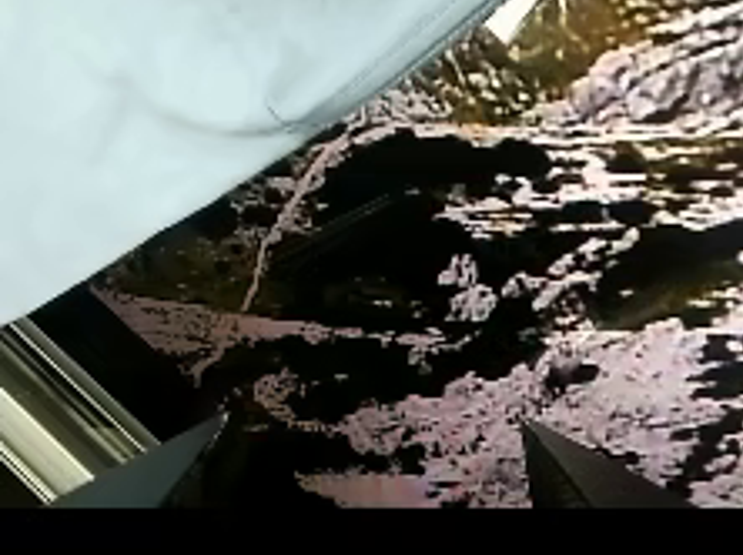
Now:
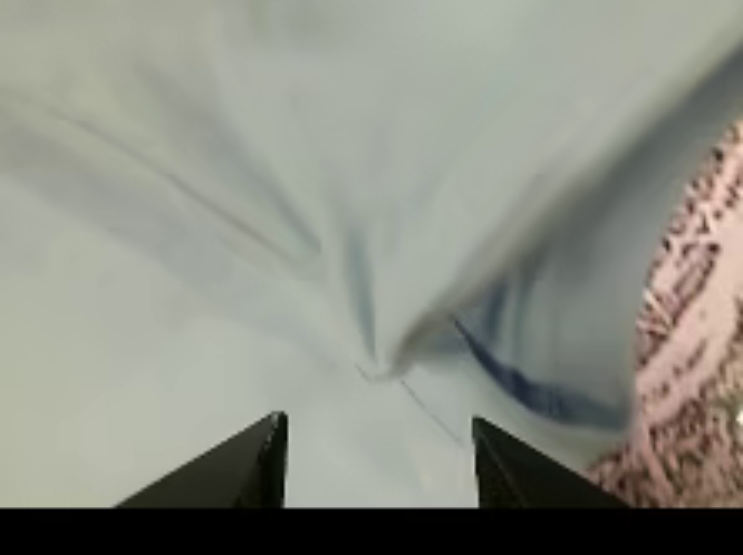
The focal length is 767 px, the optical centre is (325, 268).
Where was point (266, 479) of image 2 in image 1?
on the gripper
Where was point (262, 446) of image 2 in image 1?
on the gripper
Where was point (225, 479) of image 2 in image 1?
on the gripper
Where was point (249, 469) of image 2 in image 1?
on the gripper
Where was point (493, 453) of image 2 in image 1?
on the gripper
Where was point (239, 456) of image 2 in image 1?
on the gripper
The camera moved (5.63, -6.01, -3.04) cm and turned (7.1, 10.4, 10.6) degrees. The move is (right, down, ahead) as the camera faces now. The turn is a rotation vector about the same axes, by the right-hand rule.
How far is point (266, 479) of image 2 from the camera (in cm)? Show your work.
Same point in image 1: it moves with the camera, so can't triangulate
Depth by eye ~ 14.6 cm
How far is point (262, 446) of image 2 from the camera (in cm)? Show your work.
Same point in image 1: it moves with the camera, so can't triangulate
Depth by eye ~ 14.2 cm
